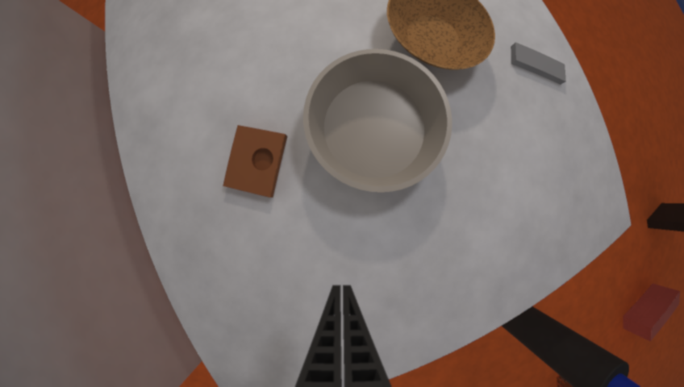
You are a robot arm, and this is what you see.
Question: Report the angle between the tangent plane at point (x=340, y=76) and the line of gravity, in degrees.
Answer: 13

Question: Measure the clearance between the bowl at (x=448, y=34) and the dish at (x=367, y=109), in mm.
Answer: 6

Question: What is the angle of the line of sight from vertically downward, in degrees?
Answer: 1

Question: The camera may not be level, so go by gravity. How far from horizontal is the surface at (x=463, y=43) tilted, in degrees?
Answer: 47

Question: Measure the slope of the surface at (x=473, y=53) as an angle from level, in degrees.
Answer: 55

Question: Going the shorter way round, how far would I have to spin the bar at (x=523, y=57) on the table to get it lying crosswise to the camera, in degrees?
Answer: 11

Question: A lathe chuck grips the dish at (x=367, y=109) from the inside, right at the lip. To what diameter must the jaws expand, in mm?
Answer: 117

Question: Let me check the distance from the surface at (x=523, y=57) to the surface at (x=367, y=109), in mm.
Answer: 200

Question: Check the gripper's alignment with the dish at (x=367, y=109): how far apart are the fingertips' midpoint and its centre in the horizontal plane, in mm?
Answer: 115

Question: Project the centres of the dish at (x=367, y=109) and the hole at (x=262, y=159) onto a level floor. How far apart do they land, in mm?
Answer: 111

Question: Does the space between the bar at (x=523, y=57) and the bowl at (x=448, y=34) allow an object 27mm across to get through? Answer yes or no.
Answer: yes

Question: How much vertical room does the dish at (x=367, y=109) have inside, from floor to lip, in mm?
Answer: 42

